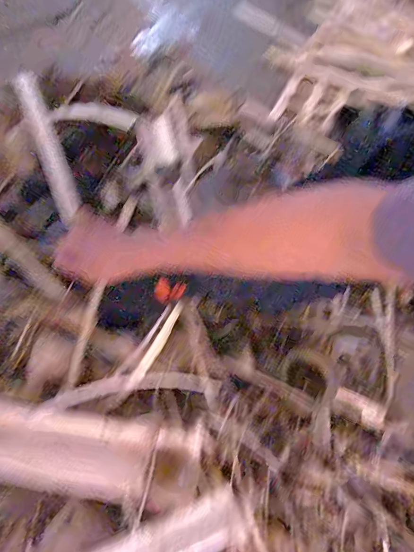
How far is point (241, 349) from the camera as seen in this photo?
0.530m

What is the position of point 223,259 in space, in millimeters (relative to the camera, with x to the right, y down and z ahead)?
(28, -28, 642)

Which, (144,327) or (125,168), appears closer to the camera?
(144,327)

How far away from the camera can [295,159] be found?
71.0 cm

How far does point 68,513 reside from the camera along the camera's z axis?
0.435 meters

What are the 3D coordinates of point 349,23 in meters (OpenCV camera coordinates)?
(0.318, -0.563, 0.849)

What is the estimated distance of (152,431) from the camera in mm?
467

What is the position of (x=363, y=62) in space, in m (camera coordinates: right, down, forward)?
(0.333, -0.453, 0.808)

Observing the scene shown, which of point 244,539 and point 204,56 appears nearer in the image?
point 244,539

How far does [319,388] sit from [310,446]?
76mm

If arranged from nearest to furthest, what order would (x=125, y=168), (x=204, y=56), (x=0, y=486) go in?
(x=0, y=486), (x=125, y=168), (x=204, y=56)

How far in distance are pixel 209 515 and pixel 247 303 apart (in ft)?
0.886

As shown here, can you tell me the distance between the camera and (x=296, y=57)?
2.742 feet

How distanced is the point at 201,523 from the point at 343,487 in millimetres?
185

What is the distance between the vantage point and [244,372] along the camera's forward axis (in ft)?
1.688

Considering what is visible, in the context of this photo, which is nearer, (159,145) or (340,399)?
(340,399)

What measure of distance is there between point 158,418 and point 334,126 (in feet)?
1.950

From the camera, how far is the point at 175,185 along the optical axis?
2.171 feet

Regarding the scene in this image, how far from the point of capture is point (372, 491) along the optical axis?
0.477 meters

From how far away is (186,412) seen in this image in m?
0.475

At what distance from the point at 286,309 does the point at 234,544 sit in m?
0.298

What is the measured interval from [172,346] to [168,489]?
169mm

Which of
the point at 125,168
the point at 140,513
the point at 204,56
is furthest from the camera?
the point at 204,56
